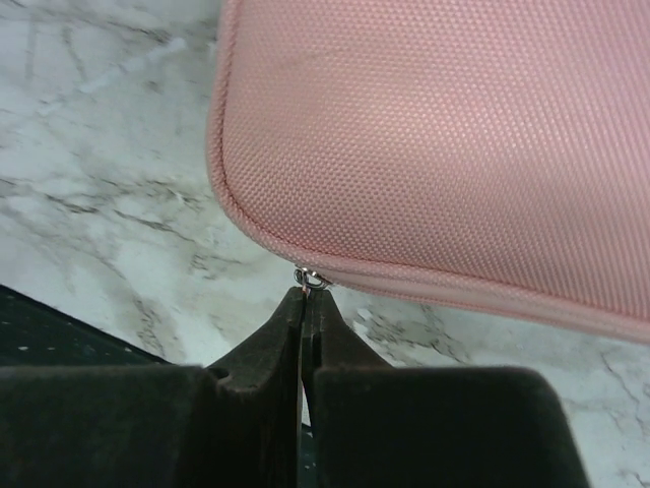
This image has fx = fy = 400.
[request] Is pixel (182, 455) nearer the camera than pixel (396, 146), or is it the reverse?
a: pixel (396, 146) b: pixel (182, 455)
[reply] b
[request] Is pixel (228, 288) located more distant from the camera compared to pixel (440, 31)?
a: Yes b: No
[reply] a
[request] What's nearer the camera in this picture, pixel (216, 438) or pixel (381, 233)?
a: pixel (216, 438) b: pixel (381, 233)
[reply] a
